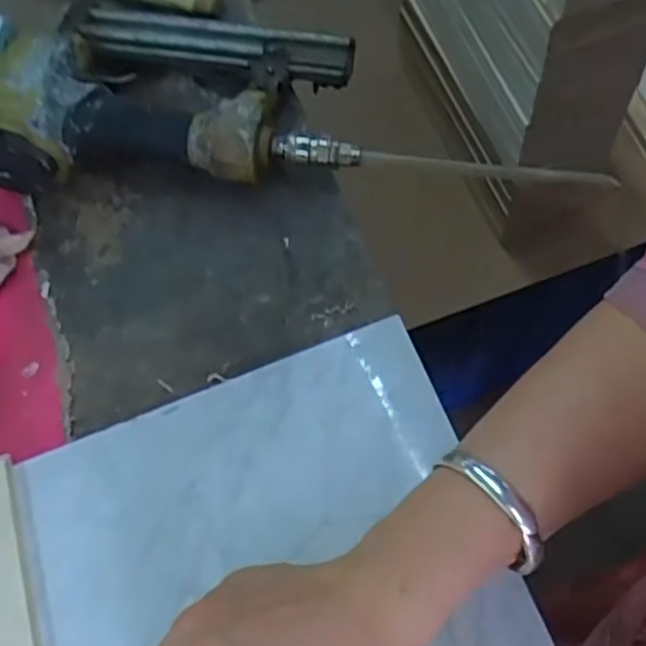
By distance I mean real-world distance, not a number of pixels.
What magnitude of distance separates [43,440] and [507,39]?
468 millimetres

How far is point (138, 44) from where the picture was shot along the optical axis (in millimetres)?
529

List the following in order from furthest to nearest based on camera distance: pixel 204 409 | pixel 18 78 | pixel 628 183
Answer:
pixel 628 183, pixel 18 78, pixel 204 409

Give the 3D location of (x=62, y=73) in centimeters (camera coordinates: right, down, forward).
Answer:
(-17.2, -16.5, 49.5)

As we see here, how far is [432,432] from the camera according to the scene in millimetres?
400

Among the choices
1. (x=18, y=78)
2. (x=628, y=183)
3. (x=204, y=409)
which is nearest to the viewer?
(x=204, y=409)

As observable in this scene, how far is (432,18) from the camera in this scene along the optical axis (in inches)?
28.88

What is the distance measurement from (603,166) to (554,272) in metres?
0.139

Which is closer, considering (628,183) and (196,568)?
(196,568)

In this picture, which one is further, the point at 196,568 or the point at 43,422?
the point at 43,422

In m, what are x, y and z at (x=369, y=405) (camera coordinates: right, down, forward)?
(0.027, 0.048, 0.408)

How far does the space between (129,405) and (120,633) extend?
133 millimetres

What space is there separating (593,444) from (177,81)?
402 millimetres

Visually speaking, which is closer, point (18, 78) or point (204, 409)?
point (204, 409)

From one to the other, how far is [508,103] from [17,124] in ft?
1.292

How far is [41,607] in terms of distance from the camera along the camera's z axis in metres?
0.384

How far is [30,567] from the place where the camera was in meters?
0.393

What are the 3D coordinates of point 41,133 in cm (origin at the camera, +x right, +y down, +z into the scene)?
(-17.7, -11.9, 47.2)

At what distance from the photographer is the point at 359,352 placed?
427 mm

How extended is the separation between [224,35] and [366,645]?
0.424 m

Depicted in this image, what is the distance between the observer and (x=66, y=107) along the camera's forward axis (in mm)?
486

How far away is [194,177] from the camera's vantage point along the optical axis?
1.624ft

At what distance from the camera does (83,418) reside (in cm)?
44.8
